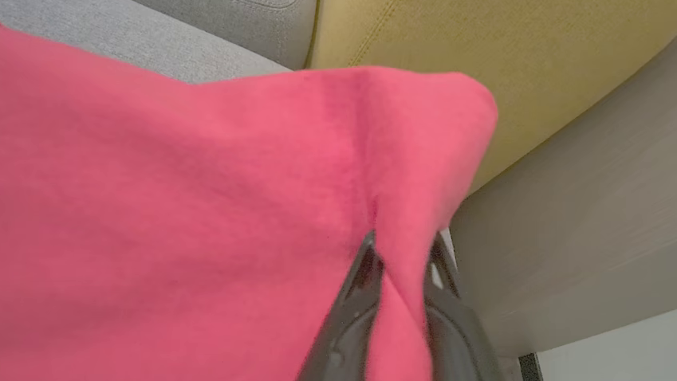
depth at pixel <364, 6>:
41.0 cm.
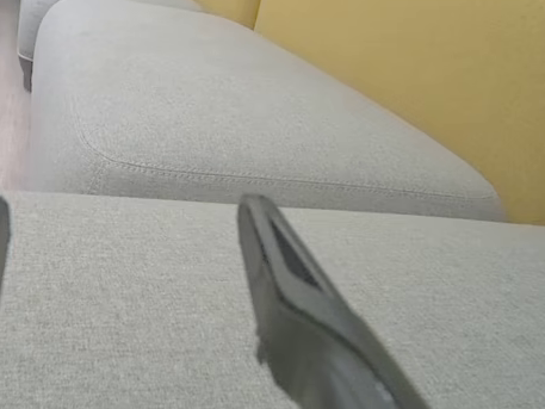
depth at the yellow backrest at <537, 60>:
85.5 cm.
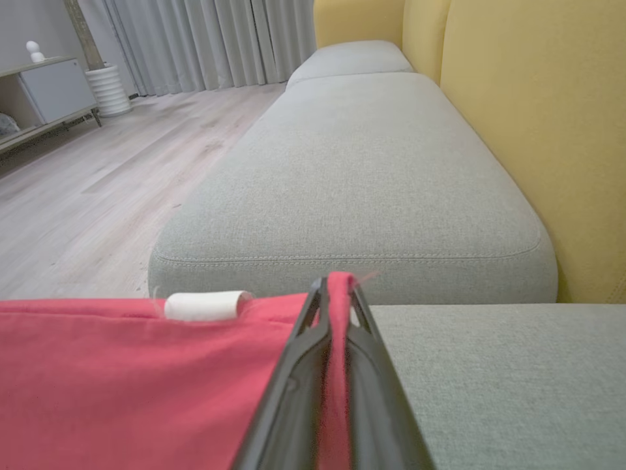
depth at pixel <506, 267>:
36.4 cm.
